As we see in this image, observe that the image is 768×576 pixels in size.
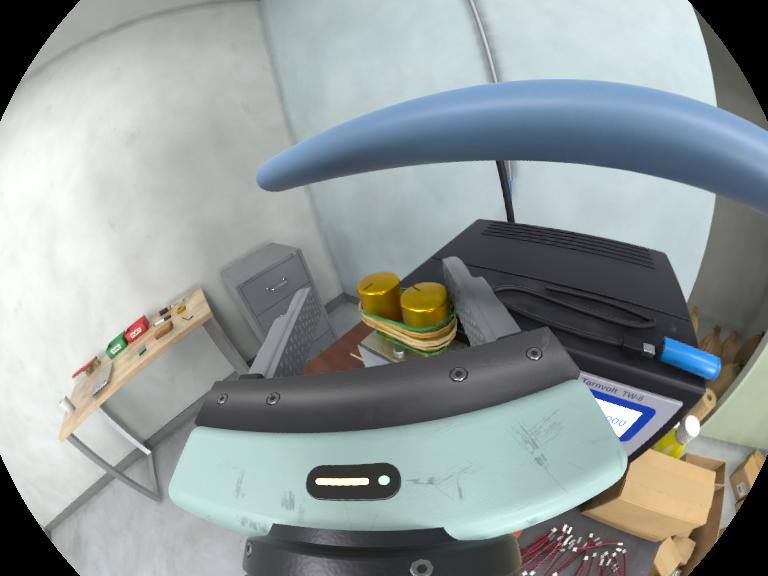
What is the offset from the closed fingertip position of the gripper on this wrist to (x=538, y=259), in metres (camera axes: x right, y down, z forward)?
(0.142, -0.025, 0.043)

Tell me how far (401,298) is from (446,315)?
27 millimetres

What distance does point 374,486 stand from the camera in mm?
36

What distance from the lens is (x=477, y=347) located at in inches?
2.47

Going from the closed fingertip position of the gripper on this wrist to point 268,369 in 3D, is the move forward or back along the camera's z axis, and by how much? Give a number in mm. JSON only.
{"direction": "back", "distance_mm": 61}

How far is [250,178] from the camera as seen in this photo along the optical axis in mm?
1402

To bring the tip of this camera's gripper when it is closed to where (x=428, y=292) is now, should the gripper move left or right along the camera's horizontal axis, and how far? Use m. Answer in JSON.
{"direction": "right", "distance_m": 0.029}

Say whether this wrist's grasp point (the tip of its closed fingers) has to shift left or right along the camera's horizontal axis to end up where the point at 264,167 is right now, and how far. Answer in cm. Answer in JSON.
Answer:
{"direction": "left", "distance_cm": 4.1}

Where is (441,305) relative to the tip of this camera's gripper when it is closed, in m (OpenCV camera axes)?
(0.034, 0.010, -0.022)

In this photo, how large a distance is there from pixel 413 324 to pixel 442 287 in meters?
0.03

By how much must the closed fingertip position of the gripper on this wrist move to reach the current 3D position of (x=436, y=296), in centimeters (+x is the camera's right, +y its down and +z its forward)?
(3.2, 0.5, -1.7)

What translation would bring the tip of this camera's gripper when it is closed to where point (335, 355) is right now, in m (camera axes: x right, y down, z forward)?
(-0.119, 0.171, 0.461)

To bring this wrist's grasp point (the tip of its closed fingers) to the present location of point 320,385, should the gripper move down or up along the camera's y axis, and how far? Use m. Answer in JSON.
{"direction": "down", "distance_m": 0.027}

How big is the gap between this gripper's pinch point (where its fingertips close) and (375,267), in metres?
1.54

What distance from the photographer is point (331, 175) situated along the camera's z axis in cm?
6.5

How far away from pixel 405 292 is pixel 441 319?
0.088 ft

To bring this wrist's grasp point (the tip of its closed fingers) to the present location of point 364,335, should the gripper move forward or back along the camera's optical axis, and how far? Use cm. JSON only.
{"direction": "forward", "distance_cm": 50.3}

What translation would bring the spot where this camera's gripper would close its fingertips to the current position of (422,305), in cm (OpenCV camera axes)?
(2.4, 1.0, -2.0)

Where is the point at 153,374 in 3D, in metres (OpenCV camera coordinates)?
(-1.545, 0.580, 1.117)

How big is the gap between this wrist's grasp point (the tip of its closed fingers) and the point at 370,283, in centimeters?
1.3
